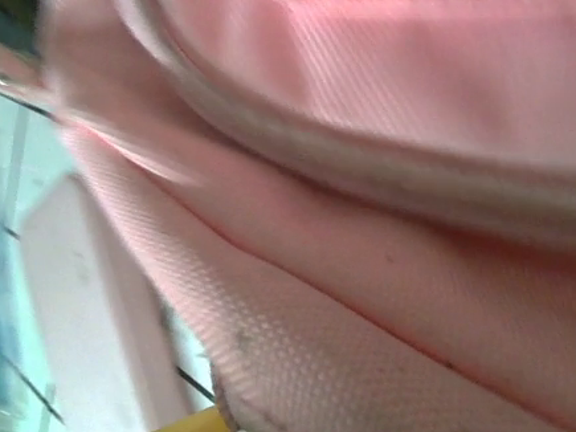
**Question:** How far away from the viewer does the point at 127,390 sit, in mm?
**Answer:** 267mm.

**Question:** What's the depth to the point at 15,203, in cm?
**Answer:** 39.4cm.

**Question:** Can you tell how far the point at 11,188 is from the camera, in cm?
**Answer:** 39.8cm.

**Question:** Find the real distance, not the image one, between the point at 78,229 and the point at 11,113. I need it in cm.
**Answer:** 16.7cm.

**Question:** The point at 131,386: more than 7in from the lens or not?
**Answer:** Yes.

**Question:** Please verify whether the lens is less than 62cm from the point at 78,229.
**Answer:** Yes.

